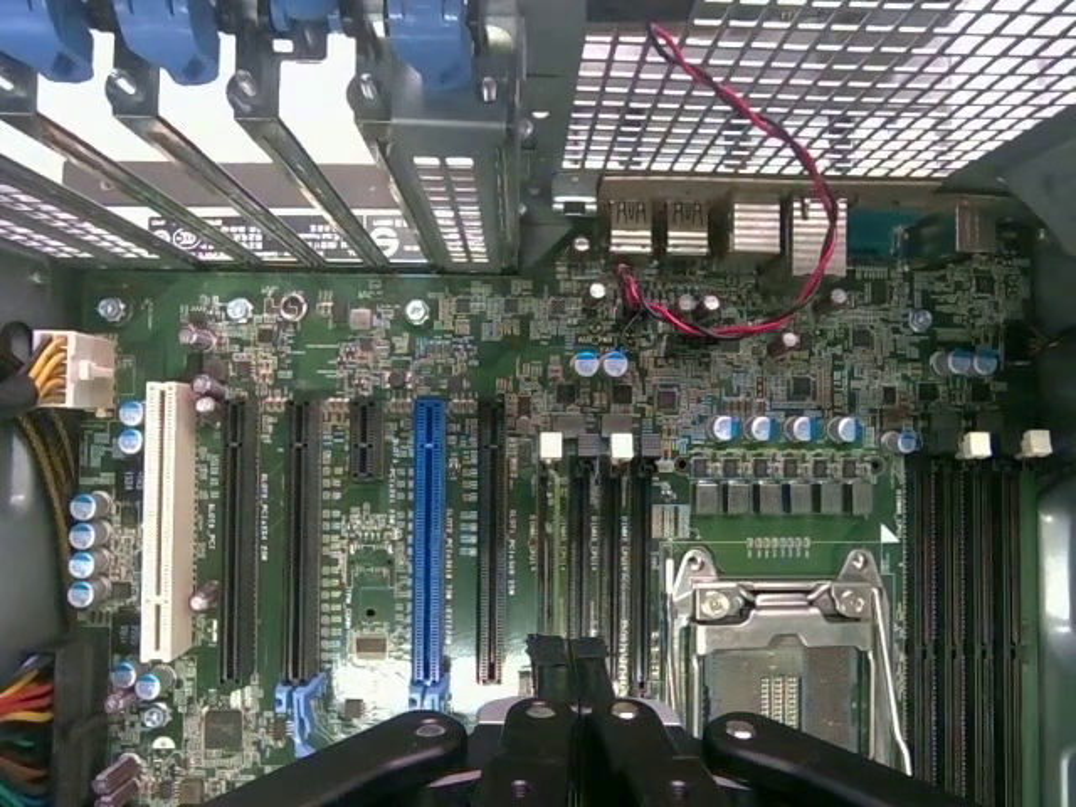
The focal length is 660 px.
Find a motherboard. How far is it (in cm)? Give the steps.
Location: (443, 469)
Opposite edges: (112, 531), (1024, 516)
Size in the image = sqrt((1024 - 112)^2 + (531 - 516)^2) = 912 px
True size ≈ 30.6 cm
Depth = focal length * true size / size in the image = 660 * 30.6 / 912 = 22.1 cm
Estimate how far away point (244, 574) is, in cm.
21.5
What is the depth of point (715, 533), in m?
0.22
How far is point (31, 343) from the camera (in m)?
0.20
